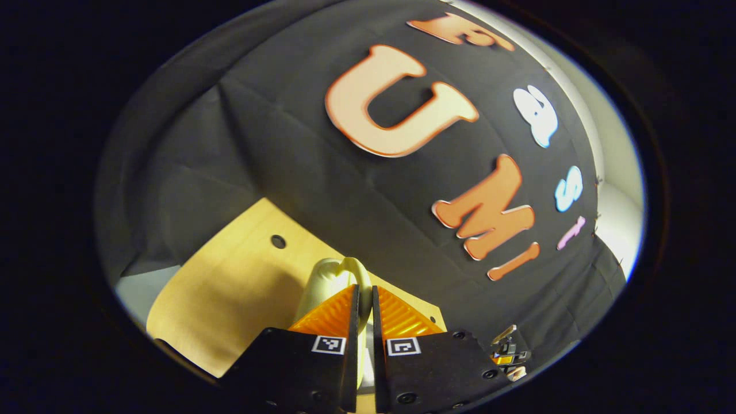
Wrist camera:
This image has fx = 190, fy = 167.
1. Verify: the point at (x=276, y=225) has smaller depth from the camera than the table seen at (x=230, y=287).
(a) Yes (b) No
(b) No
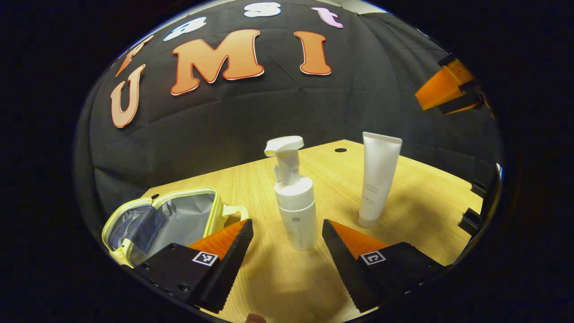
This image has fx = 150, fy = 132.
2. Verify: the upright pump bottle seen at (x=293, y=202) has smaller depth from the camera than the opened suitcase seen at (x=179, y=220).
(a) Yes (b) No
(a) Yes
